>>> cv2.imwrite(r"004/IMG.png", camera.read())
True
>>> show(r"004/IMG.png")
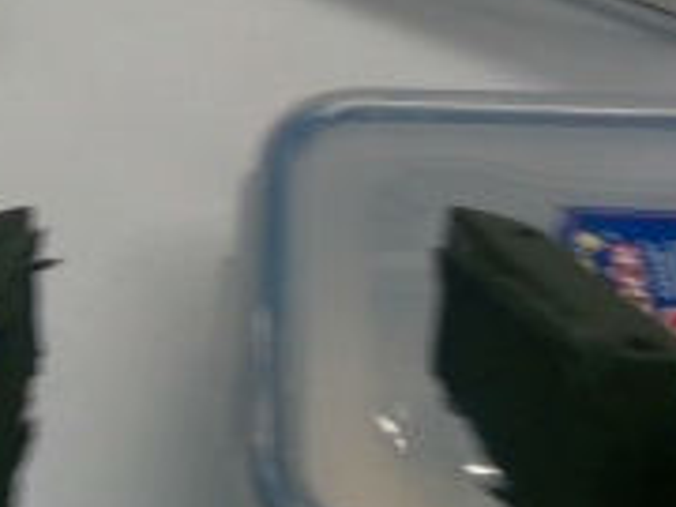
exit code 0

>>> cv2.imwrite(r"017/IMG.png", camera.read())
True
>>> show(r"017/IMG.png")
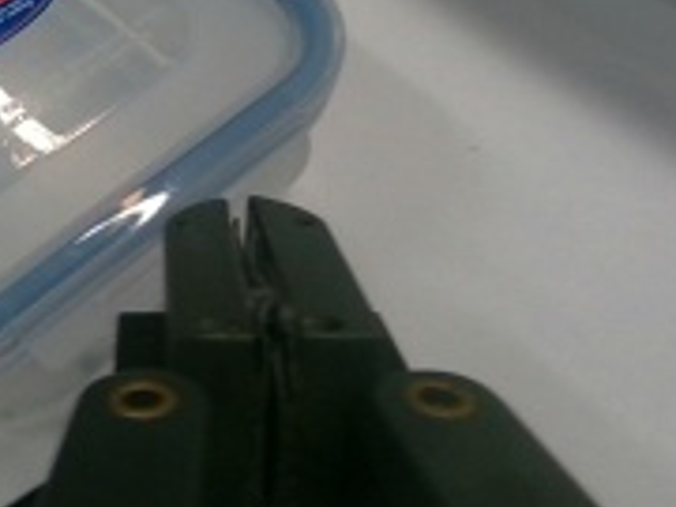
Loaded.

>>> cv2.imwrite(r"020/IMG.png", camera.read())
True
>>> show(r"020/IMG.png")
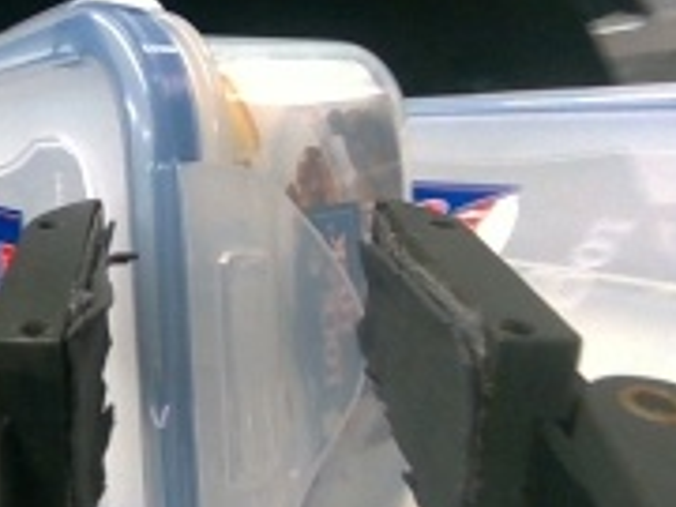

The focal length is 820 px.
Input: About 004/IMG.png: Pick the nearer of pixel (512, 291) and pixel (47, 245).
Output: pixel (512, 291)
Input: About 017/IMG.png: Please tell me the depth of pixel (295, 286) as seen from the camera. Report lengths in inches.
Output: 3.5
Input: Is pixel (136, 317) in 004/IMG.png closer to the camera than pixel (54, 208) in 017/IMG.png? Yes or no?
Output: no
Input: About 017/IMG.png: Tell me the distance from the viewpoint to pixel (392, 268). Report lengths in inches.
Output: 6.5
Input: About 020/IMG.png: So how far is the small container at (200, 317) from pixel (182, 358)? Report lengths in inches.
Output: 0.2
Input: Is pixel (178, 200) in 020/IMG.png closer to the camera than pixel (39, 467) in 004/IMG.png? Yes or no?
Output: yes
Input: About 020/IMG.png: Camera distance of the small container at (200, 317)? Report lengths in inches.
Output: 3.7
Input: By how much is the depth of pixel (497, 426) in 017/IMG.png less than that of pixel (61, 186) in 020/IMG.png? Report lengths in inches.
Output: 2.0
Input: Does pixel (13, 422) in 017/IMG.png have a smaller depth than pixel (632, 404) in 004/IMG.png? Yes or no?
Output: no
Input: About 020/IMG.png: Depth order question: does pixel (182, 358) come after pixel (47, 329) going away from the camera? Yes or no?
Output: yes
